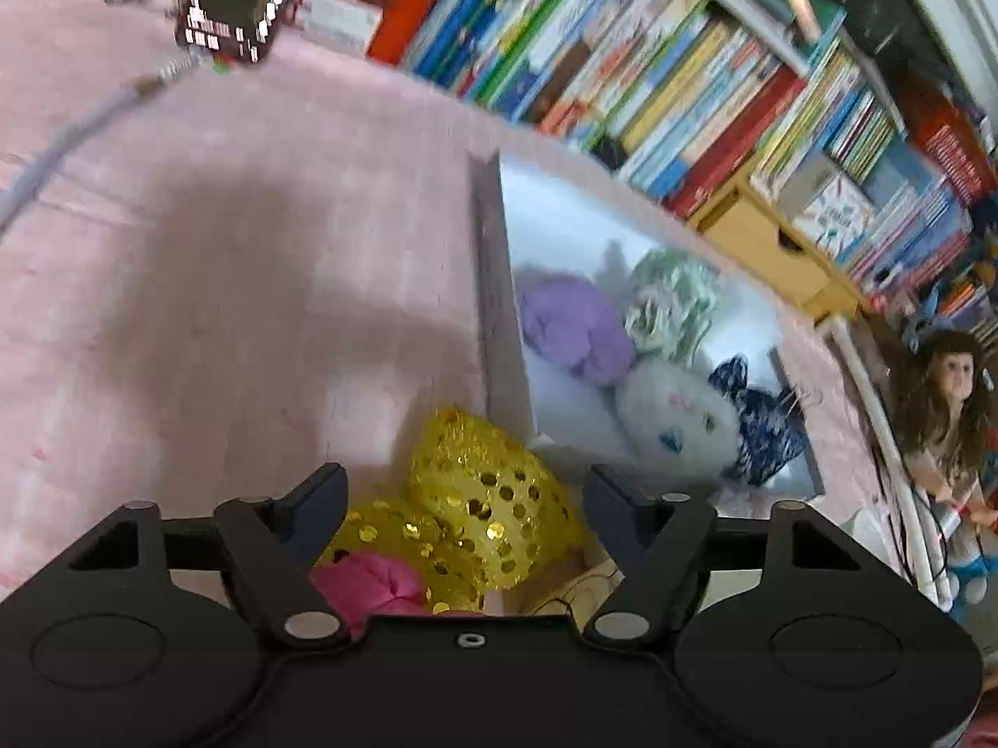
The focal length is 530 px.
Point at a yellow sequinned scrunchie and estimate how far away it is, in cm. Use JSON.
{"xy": [502, 507], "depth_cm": 18.8}
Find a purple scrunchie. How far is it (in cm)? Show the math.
Position in the image: (570, 322)
Edges: (529, 282), (622, 375)
Apparent size = √((622 - 529)² + (375 - 282)²) = 132 px
True size ≈ 7.5 cm
Distance from the camera = focal length × true size / apparent size = 530 × 7.5 / 132 = 30.1 cm
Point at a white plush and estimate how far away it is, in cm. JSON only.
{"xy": [684, 427], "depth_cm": 27.4}
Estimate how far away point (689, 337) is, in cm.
32.7
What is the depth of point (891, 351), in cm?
55.3
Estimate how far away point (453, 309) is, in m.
0.290
